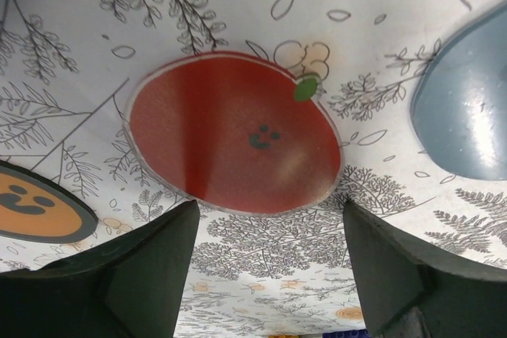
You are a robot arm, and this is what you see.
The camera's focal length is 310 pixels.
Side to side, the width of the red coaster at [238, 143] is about 8 cm.
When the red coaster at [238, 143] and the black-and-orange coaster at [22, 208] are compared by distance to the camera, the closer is the red coaster.
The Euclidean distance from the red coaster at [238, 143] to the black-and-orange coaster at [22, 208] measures 13 cm.
